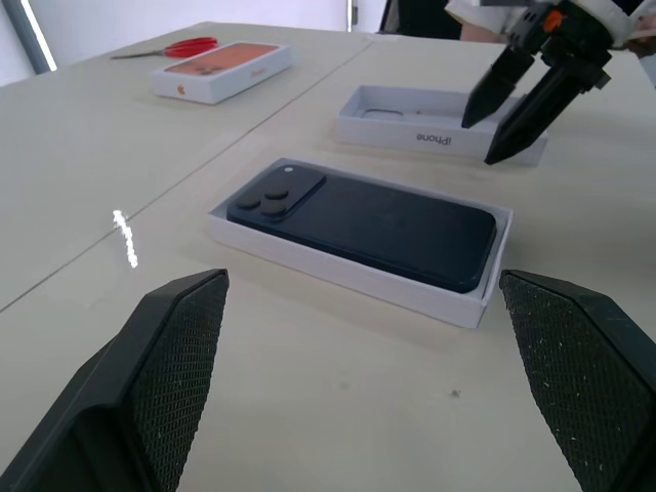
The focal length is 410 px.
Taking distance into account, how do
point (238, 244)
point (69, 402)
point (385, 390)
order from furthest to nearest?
point (238, 244) → point (385, 390) → point (69, 402)

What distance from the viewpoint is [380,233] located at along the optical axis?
23.2 cm

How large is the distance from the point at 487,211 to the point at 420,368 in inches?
4.30

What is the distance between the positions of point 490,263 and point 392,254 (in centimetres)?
5.6

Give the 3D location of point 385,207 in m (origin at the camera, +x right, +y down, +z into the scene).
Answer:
(0.035, -0.025, 0.251)

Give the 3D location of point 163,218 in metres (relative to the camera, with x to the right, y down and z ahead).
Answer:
(-0.122, -0.021, 0.294)

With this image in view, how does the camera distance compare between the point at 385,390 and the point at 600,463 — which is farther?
the point at 385,390

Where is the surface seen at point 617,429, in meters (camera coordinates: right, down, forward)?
(0.045, 0.029, 0.062)

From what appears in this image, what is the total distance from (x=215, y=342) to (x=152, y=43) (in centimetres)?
75.4

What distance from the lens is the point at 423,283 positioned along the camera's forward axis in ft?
0.673

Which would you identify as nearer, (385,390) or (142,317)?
(142,317)

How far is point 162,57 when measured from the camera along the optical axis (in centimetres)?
62.1

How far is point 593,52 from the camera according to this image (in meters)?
0.237

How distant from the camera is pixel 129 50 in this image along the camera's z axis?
65.6cm

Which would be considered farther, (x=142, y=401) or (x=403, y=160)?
(x=403, y=160)

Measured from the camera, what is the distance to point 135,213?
0.300m

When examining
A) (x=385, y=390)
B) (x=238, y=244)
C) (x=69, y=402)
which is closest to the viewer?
(x=69, y=402)

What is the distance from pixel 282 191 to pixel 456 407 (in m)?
0.161

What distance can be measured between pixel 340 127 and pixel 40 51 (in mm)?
961

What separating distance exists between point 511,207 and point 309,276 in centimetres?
16.0

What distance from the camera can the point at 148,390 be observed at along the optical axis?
0.204ft

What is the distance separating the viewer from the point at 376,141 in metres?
0.368

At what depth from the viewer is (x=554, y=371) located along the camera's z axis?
80mm
